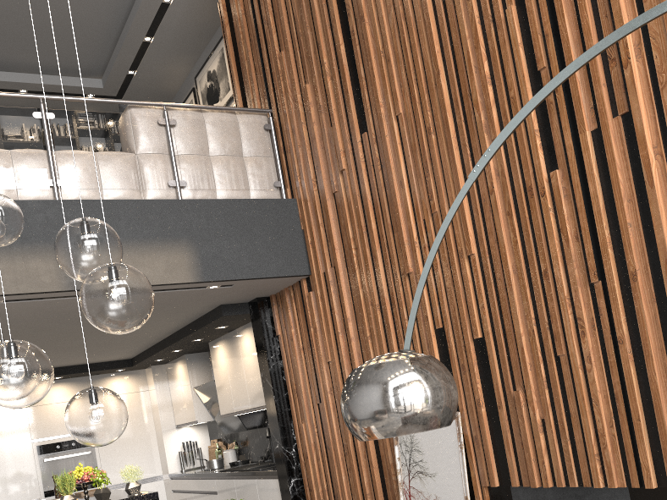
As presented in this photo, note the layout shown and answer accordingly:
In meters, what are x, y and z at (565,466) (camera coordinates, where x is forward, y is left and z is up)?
(3.54, -1.16, -1.07)

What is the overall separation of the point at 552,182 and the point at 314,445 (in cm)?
322

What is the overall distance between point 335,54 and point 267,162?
3.41 ft

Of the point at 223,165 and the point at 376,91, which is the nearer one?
the point at 376,91

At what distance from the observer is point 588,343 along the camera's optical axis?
3379 millimetres

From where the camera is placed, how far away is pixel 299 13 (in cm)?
573

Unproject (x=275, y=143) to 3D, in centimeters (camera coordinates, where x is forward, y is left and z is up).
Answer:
(602, 45, 81)

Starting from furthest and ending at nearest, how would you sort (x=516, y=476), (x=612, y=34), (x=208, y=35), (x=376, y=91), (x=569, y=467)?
(x=208, y=35) > (x=376, y=91) > (x=516, y=476) > (x=569, y=467) > (x=612, y=34)

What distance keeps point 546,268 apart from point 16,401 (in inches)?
95.5

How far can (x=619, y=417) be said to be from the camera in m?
3.24

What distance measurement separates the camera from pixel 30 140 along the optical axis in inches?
203

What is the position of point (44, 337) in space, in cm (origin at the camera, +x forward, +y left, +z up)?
(652, 251, -76)

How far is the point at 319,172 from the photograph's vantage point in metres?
5.52

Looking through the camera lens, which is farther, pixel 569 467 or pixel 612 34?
pixel 569 467

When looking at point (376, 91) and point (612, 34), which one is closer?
point (612, 34)

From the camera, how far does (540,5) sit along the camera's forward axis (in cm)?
363

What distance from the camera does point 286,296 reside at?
6136 millimetres

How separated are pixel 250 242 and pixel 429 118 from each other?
181cm

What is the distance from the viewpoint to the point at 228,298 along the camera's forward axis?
6.18m

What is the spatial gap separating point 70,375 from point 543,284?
6.86 m

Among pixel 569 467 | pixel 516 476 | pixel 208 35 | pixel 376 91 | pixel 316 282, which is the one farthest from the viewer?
pixel 208 35

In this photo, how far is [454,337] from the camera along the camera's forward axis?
4.27 metres

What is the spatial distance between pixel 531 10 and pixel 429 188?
1.11 meters
